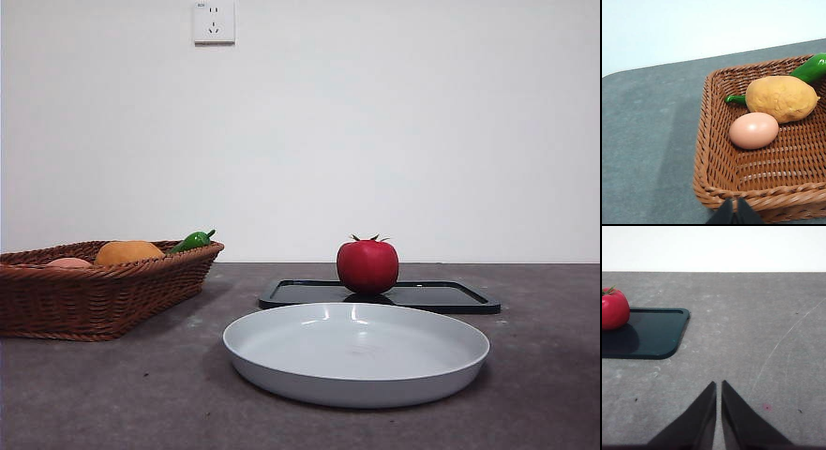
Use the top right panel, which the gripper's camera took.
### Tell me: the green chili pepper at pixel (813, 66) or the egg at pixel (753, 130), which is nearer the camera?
egg

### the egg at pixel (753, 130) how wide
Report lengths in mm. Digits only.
58

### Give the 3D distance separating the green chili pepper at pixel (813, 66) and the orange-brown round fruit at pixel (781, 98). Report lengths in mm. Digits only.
88

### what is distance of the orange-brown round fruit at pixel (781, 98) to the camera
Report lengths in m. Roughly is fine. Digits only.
0.33

